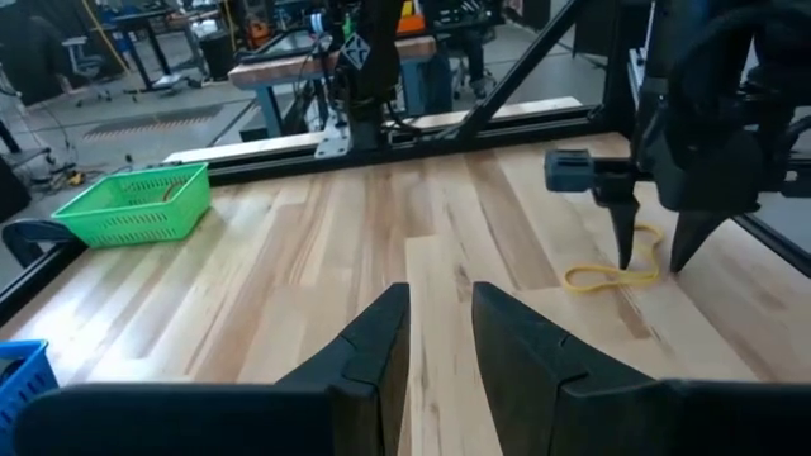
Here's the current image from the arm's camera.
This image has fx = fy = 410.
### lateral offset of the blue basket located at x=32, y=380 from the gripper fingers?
left 26.9 cm

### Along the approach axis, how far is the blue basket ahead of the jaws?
about 13.0 cm

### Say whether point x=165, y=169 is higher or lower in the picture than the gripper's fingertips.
higher

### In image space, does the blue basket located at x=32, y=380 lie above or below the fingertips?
below

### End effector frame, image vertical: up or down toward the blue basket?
down

